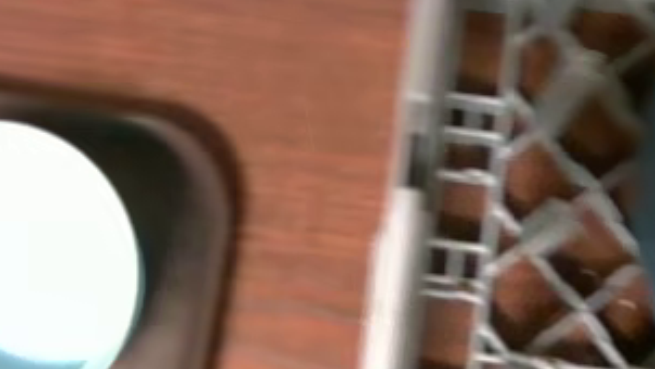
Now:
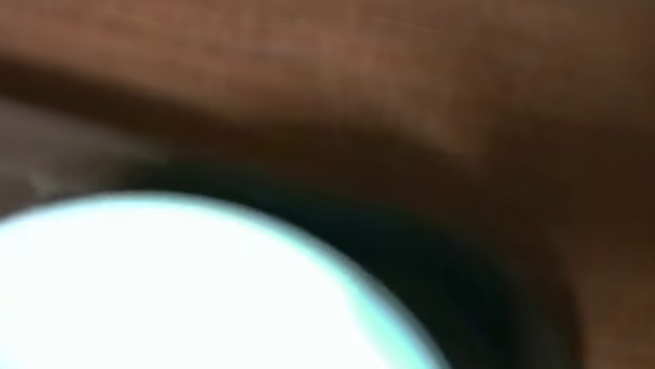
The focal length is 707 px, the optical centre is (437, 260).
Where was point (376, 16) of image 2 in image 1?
[126, 27]
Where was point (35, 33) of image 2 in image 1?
out of view
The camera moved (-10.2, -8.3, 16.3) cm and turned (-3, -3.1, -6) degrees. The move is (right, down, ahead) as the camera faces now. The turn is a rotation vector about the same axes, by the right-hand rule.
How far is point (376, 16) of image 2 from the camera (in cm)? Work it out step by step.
In image 1: (126, 27)
Lens distortion: small
Without the rotation = (126, 27) rotated by (3, 3.1, 6) degrees = (193, -39)
Disparity in x = 193 − 376 = -183 px
Pixels from centre = 193 − 437 = -244 px
Depth = (focal length × move right − pixels from centre × move ahead) / disparity = (707 × (-10.2) − (-244) × 16.3) / (-183) = (-7211.4 − (-3977.2)) / (-183) = -3234.2 / (-183) = 17.7 cm
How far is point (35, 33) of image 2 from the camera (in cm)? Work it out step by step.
In image 1: out of view, so can't triangulate
Depth ≈ 16.9 cm
